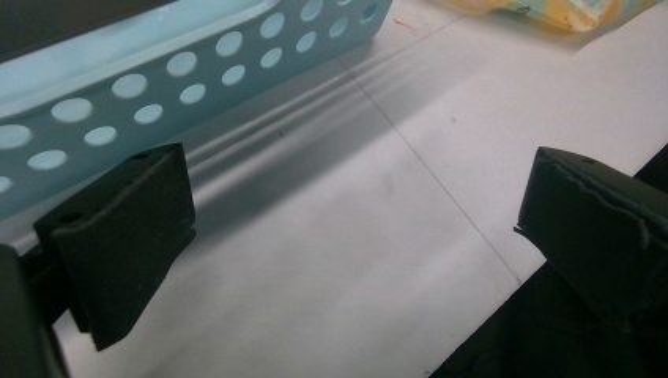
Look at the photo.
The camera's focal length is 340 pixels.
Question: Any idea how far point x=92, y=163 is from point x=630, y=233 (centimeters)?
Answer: 14.2 cm.

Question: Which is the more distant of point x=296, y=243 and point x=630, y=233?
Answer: Point x=296, y=243.

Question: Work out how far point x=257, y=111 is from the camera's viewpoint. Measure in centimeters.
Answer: 13.7 cm.

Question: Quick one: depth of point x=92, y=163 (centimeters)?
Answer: 11.0 cm.

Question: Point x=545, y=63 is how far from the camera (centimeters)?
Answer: 17.2 cm.

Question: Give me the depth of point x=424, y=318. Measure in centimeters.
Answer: 12.0 cm.

